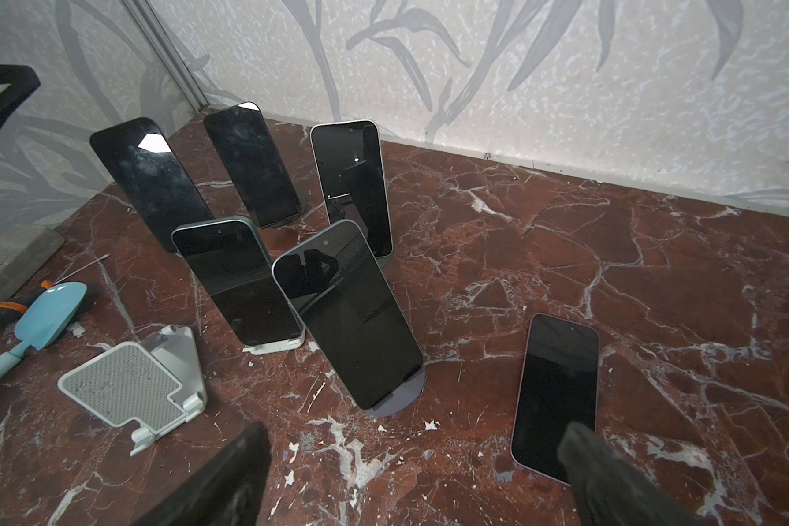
To center on the pink-edged phone, the arm must translate right.
The distance from the camera to the pink-edged phone is 29.6 cm.
